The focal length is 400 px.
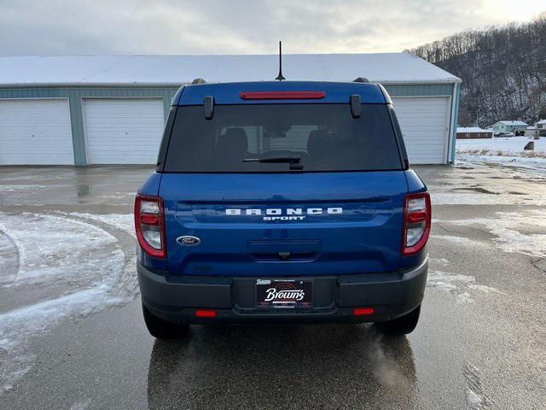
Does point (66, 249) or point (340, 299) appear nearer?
point (340, 299)

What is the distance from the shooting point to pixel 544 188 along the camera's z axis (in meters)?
11.1

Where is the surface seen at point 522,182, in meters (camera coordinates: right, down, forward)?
(7.82, -0.71, 12.44)

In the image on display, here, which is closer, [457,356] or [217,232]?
[217,232]

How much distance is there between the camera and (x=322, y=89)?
2.61 m

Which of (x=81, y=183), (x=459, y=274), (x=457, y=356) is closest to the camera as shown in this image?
(x=457, y=356)

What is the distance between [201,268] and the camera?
8.01ft

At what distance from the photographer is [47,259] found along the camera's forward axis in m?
5.27

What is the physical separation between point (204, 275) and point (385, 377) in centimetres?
140

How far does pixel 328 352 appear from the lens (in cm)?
298

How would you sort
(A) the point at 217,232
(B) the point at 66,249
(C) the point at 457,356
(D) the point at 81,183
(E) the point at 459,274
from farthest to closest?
(D) the point at 81,183, (B) the point at 66,249, (E) the point at 459,274, (C) the point at 457,356, (A) the point at 217,232

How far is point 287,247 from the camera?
2377 mm

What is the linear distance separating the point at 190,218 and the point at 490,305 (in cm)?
307

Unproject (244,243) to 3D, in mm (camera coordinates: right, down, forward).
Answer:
(-170, 231, 2367)

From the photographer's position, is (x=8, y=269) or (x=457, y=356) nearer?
(x=457, y=356)

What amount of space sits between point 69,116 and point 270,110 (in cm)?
1957

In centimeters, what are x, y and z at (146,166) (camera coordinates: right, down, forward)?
(-602, -180, 1888)

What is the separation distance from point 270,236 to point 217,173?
0.51 m

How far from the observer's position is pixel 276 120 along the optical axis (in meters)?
2.64

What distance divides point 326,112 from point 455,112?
58.6 feet

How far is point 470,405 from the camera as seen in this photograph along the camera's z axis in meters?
2.39

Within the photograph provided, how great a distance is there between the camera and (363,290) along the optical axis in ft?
7.88

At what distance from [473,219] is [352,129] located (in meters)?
5.93
